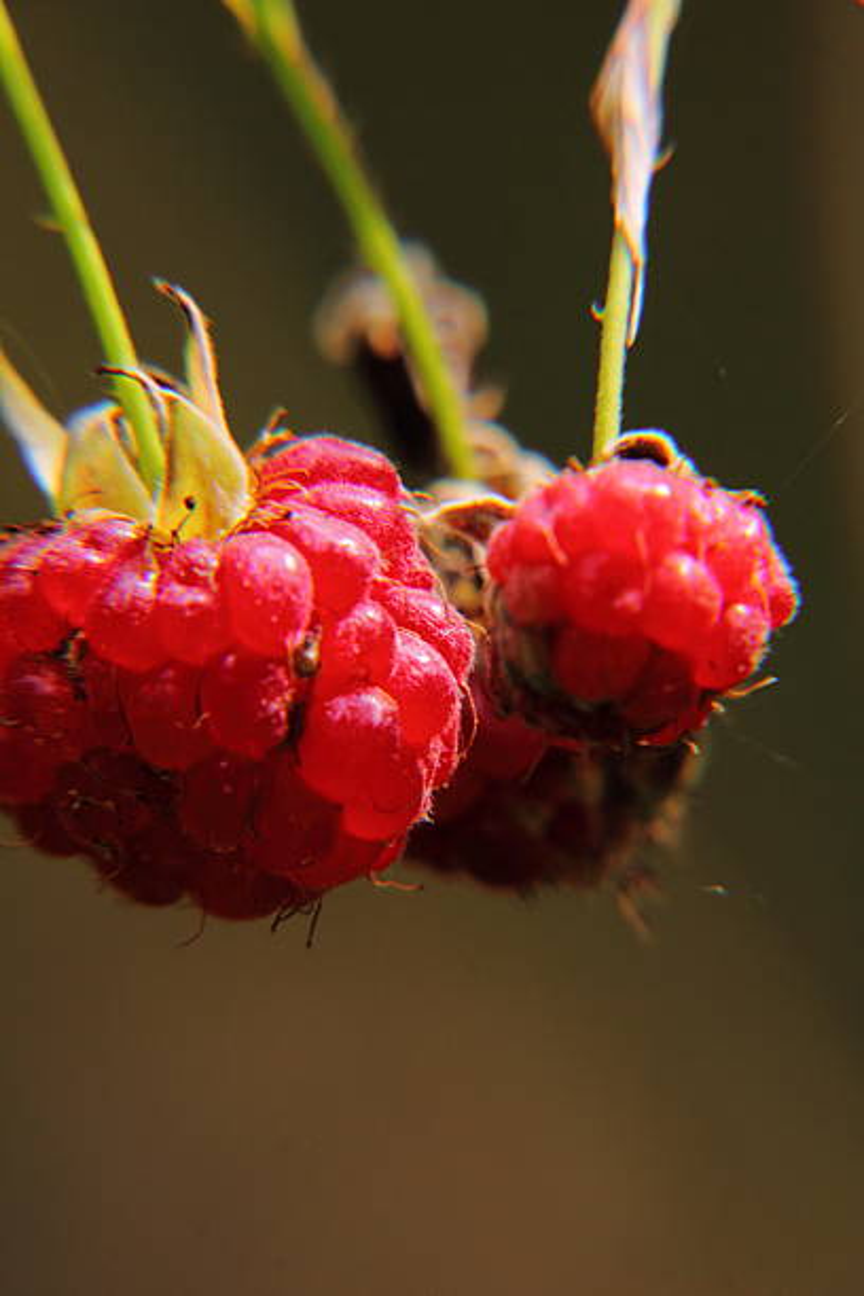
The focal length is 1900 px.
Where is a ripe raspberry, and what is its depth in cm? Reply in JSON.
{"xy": [634, 600], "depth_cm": 7.2}
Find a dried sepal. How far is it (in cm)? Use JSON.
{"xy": [100, 466], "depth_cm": 8.4}
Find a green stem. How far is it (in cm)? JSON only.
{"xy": [613, 348], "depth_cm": 8.2}
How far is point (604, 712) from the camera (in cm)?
7.5
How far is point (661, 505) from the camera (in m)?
0.073
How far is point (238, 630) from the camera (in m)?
0.073
